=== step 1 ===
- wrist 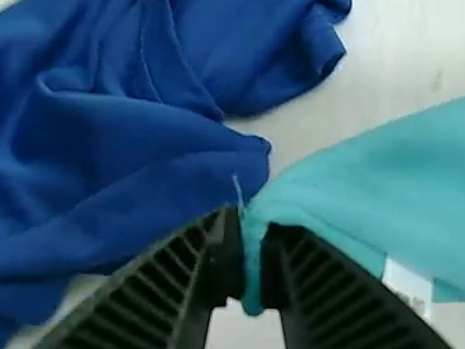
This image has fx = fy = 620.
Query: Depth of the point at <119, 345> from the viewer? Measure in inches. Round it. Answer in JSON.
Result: {"estimate_in": 4}
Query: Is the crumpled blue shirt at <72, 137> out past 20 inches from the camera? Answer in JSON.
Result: {"estimate": false}
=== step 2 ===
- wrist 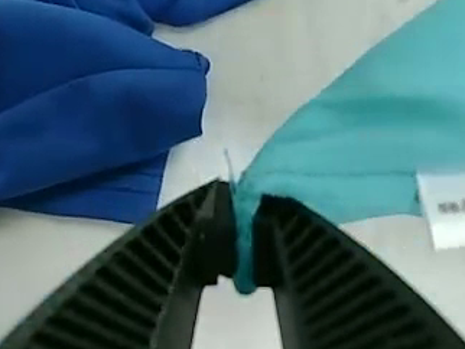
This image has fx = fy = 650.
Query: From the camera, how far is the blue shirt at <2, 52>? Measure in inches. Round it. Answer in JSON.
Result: {"estimate_in": 8}
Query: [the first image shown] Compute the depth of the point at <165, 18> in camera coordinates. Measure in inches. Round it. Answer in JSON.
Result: {"estimate_in": 10}
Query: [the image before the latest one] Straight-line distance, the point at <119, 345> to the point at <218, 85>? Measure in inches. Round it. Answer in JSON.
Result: {"estimate_in": 7}
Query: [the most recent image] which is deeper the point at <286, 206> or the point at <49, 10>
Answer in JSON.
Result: {"estimate": "point at <49, 10>"}
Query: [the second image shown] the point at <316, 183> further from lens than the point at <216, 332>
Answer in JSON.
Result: {"estimate": false}
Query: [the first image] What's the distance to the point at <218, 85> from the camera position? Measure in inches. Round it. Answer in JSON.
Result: {"estimate_in": 10}
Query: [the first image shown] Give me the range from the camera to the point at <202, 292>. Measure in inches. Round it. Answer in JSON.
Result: {"estimate_in": 5}
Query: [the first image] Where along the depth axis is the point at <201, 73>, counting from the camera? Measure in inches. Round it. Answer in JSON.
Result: {"estimate_in": 10}
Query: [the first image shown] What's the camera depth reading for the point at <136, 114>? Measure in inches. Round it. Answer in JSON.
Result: {"estimate_in": 10}
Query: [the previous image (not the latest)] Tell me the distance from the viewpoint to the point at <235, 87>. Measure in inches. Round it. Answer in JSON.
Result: {"estimate_in": 10}
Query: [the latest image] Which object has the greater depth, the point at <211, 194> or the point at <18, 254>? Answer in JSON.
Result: {"estimate": "point at <18, 254>"}
